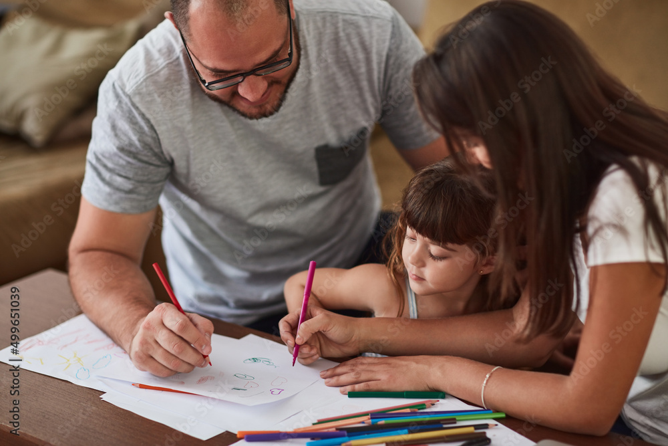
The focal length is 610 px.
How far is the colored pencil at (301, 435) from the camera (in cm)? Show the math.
Opposite edges: (244, 437), (346, 433)
Physical size across the view ~ 13.7 cm
Size in pixels = sqrt((346 - 244)**2 + (437 - 433)**2) = 102 px
Depth = focal length * physical size / size in pixels = 610 * 13.7 / 102 = 81.9 cm
